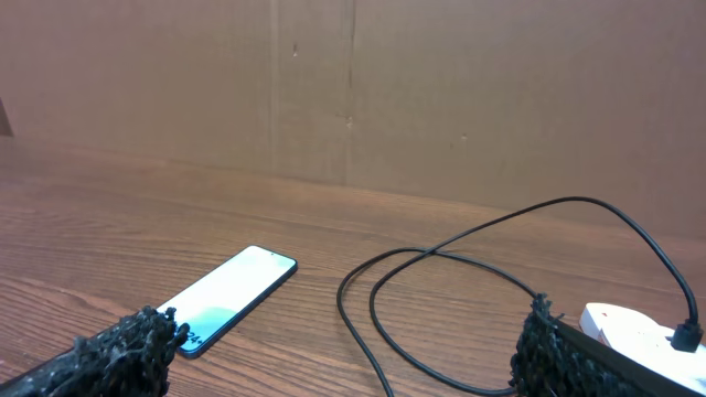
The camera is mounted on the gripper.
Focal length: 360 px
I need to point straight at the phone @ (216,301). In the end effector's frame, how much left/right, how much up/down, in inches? The gripper should go 5 inches left and 7 inches down.
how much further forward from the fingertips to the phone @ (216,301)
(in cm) 21 centimetres or so.
